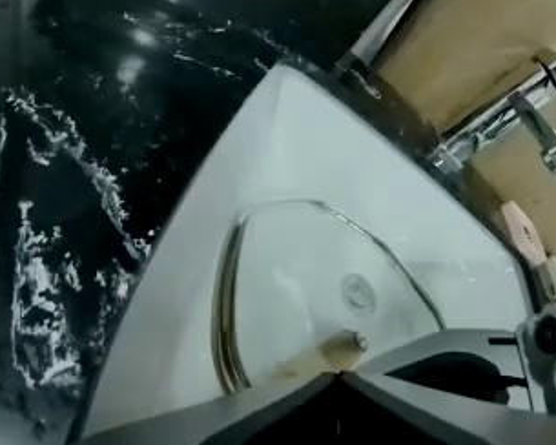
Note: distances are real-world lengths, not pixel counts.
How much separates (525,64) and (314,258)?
328 mm

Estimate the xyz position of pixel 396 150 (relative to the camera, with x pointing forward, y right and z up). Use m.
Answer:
(0.259, 0.118, 0.075)

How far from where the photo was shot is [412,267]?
367mm

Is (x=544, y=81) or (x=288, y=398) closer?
(x=288, y=398)

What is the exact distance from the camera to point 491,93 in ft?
0.80

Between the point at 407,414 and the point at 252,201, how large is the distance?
20.8 cm

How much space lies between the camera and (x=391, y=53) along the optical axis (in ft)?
1.27

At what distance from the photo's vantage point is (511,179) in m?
0.33

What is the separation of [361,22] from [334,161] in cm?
27.9

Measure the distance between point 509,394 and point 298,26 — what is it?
0.33 meters

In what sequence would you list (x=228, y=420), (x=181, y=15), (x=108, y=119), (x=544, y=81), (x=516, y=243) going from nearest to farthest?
1. (x=228, y=420)
2. (x=108, y=119)
3. (x=181, y=15)
4. (x=544, y=81)
5. (x=516, y=243)

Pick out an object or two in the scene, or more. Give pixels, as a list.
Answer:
- glass pot lid [294,279]

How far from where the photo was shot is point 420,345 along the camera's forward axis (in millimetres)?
133

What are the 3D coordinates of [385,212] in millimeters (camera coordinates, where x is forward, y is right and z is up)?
(316, 130, 13)

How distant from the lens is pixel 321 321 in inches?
10.67

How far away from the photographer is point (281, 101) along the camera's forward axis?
25.4cm

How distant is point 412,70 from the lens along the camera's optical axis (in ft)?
1.09
